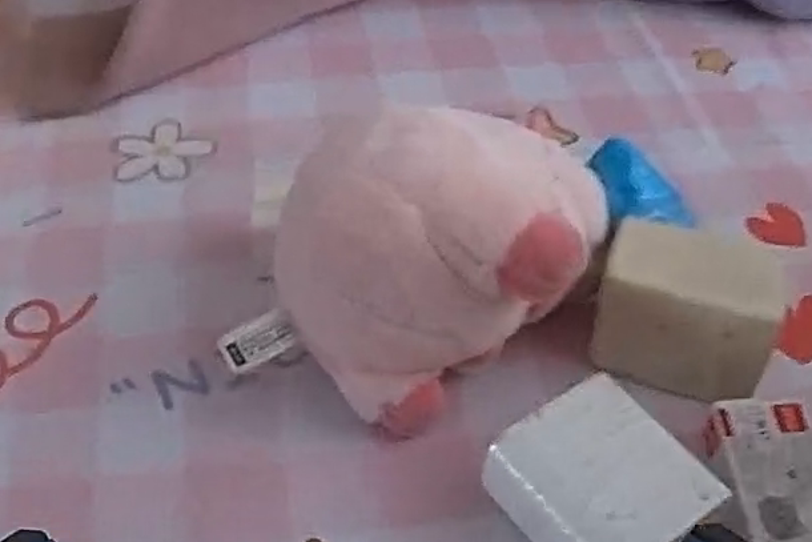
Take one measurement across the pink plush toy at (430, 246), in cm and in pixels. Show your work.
Real span: about 7.1 cm
Opposite edges: (324, 134), (512, 332)
Span in pixels = sqrt((512 - 324)^2 + (332 - 134)^2) = 273 px
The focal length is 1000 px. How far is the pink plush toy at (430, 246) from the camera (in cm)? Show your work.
Distance = focal length * real span / span in pixels = 1000 * 7.1 / 273 = 26.0 cm
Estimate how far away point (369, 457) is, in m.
0.28
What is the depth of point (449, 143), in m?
0.25
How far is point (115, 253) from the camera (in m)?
0.33
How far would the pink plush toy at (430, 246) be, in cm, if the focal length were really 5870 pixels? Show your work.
Distance = focal length * real span / span in pixels = 5870 * 7.1 / 273 = 152.7 cm
